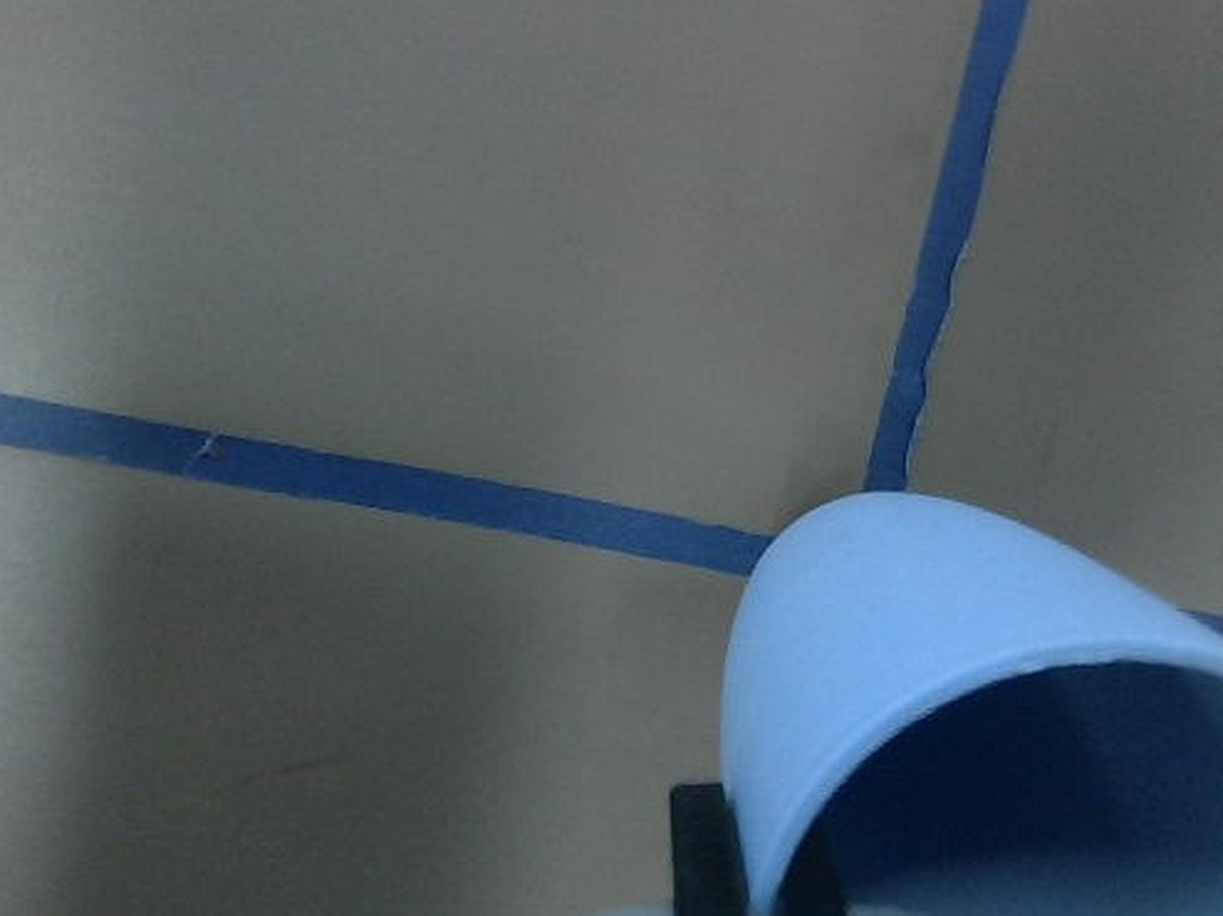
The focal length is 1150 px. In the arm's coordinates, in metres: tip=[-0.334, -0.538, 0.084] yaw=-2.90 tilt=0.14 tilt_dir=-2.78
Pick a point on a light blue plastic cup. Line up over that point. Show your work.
Light blue plastic cup: pixel (1033, 761)
Going straight down, the gripper lands at: (647, 673)
Gap right in the image ≈ 0.061 m
Gap up in the image ≈ -0.003 m
Image right, in the arm's axes = (cos(yaw), sin(yaw)) = (cos(-2.90), sin(-2.90)) = (-0.971, -0.239)
Image up, in the arm's axes = (-sin(yaw), cos(yaw)) = (0.239, -0.971)
Move = gap right × image right + gap up × image up = 0.061 × (-0.971, -0.239) + (-0.003) × (0.239, -0.971) = (-0.060, -0.012) m
Target = tip + move = (-0.334, -0.538) + (-0.060, -0.012) = (-0.394, -0.550) m
Length of the move = √((-0.060)² + (-0.012)²) = 0.061 m
Already lined up (within 0.02 m)? 0.061 ≥ 0.02, so no
